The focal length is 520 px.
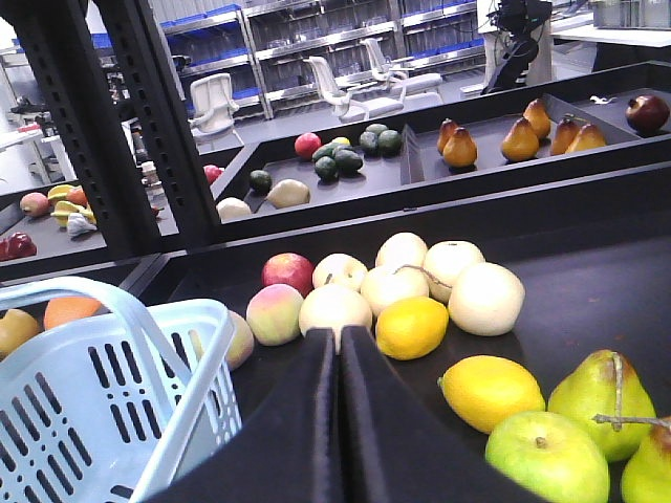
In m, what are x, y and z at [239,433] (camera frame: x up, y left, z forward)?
(-0.028, 0.013, 0.075)

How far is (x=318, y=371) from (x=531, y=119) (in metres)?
1.210

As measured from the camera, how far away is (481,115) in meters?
1.515

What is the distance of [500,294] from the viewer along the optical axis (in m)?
0.552

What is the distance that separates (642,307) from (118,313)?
1.759 feet

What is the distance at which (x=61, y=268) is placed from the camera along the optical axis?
0.995m

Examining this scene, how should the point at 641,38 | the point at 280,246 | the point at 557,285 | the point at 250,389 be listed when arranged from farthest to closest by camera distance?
the point at 641,38
the point at 280,246
the point at 557,285
the point at 250,389

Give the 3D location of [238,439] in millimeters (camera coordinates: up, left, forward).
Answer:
(-28, 13, 73)

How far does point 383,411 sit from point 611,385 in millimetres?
364

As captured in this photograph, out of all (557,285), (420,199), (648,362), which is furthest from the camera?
(420,199)

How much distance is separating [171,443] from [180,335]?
18.0 centimetres

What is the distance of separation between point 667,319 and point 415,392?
27.5 cm

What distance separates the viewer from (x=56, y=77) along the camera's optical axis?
2.578ft

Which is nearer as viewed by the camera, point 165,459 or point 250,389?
point 165,459

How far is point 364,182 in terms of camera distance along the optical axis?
1.217 m

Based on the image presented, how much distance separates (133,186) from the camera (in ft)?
2.942

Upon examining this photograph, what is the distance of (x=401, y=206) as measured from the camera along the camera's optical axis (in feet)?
2.960

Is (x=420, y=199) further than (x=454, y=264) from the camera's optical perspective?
Yes

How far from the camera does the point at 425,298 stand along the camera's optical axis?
23.20 inches

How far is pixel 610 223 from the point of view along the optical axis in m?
0.770

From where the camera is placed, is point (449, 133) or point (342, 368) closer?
point (342, 368)

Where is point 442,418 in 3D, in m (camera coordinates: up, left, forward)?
(-0.168, -0.102, 0.483)

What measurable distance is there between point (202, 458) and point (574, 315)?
0.425 meters
